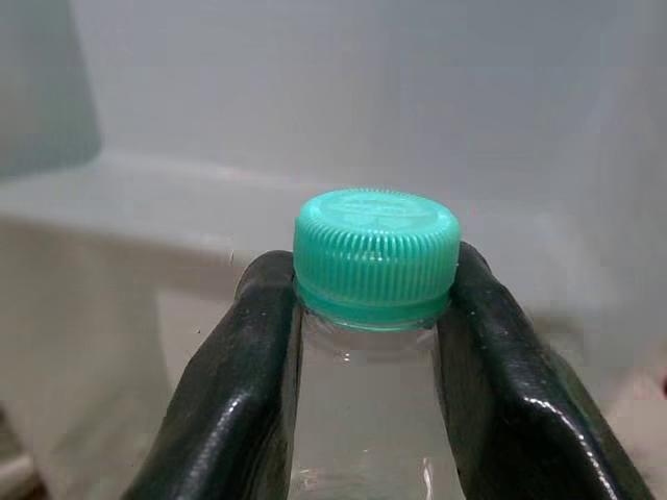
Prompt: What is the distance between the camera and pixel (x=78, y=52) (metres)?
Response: ~0.224 m

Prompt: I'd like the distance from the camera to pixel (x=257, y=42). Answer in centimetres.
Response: ~19.8 cm

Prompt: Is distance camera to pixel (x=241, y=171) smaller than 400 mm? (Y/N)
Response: Y

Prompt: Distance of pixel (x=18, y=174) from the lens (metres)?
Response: ~0.229 m

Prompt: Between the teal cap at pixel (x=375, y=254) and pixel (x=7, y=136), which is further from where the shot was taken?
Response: pixel (x=7, y=136)

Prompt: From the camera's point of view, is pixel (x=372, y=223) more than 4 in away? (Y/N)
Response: N

